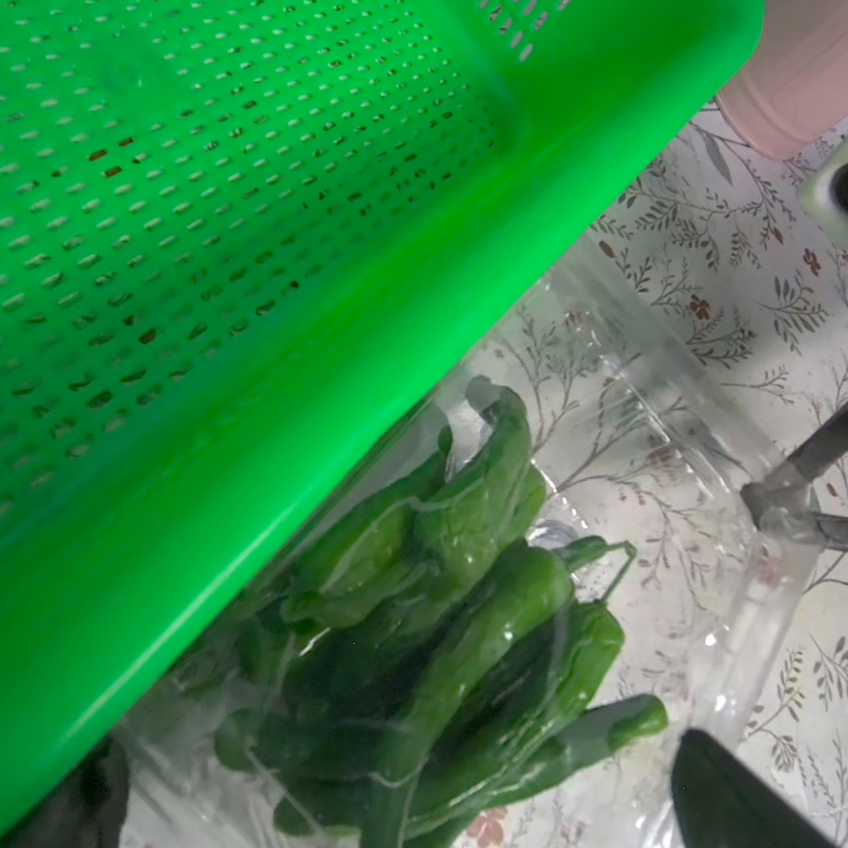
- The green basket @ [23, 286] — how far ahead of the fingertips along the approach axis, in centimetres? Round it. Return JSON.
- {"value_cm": 10}
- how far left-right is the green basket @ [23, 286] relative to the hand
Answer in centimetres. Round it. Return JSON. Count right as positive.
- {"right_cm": -11}
